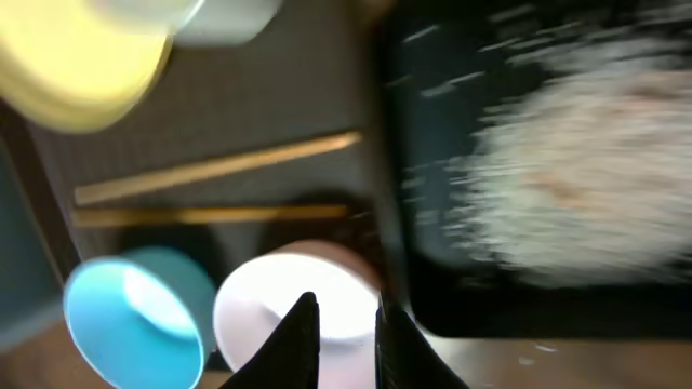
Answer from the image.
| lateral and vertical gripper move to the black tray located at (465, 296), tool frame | 81 mm right, 88 mm down. |
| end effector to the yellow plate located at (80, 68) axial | 199 mm. |
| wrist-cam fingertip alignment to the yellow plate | 196 mm left, 48 mm up. |
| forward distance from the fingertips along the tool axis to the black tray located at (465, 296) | 111 mm. |
